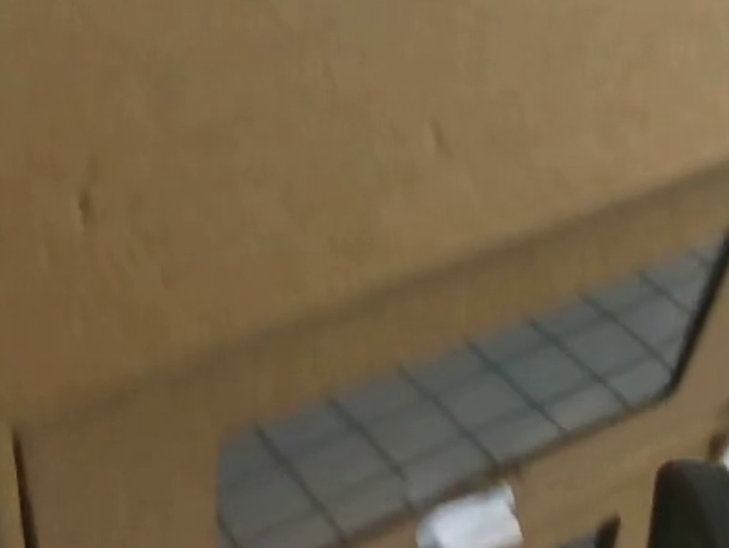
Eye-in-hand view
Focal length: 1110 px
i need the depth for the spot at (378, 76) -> About 32.6cm
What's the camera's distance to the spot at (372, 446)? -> About 31.6cm
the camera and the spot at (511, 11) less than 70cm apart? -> Yes
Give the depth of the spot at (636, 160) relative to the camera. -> About 30.8cm
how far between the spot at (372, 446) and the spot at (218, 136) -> About 9.7cm
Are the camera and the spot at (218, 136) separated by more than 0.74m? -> No
